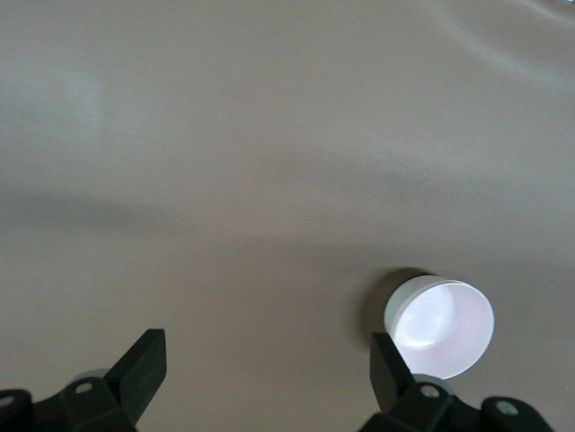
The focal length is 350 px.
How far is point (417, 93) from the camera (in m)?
0.365
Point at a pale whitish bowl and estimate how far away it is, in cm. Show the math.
Location: (441, 324)
Edges: (413, 279), (470, 367)
Span in pixels = sqrt((470 - 413)**2 + (367 - 279)**2) = 105 px
Real span ~ 12.2 cm
Depth = focal length * real span / span in pixels = 350 * 12.2 / 105 = 40.7 cm
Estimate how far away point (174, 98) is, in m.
0.331
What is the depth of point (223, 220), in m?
0.361
